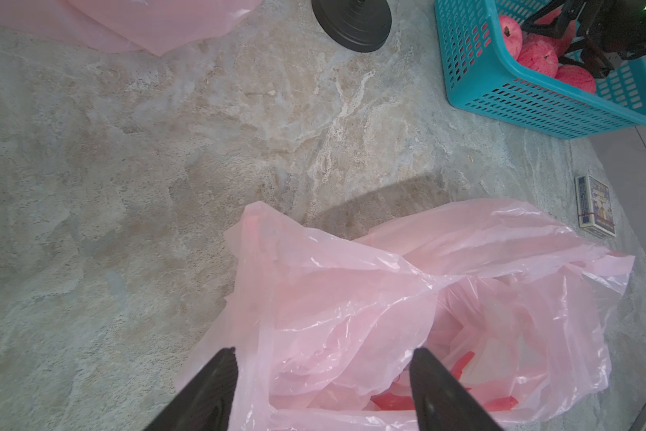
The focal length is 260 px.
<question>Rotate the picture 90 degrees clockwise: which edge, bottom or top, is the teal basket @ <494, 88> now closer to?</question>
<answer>Bottom.</answer>
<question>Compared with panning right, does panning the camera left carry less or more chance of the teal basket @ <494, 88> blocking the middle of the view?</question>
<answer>Less.</answer>
